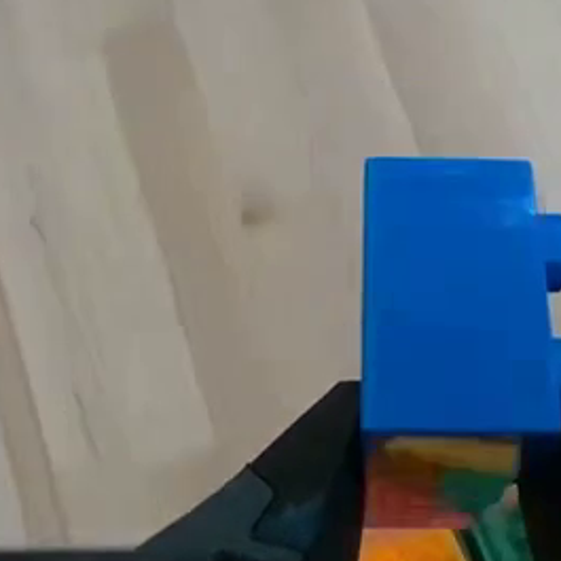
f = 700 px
What does the big blue block @ 473,373 measure across? [cm] Roughly is fine. Answer: 2
Estimate the camera's range to the big blue block @ 473,373. [cm] Roughly is fine. Answer: 7
